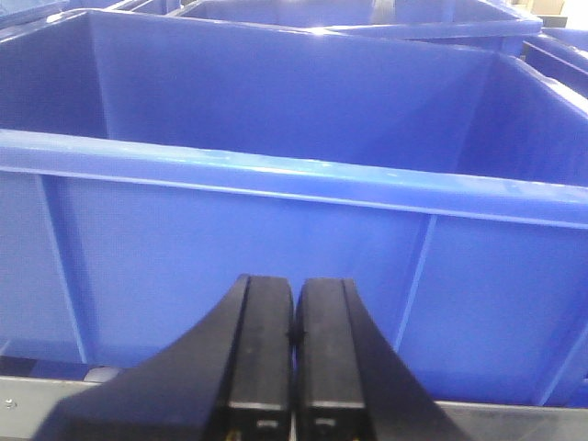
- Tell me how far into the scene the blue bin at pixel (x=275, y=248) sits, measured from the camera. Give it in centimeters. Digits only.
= 25.2
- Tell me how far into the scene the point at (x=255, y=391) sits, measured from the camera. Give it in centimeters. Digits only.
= 7.5
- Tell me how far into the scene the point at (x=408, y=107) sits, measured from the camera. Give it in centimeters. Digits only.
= 53.5
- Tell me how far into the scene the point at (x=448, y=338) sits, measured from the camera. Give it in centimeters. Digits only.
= 28.0
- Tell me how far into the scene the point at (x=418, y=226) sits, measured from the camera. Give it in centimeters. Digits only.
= 23.8
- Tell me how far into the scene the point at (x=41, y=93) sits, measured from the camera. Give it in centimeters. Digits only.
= 44.5
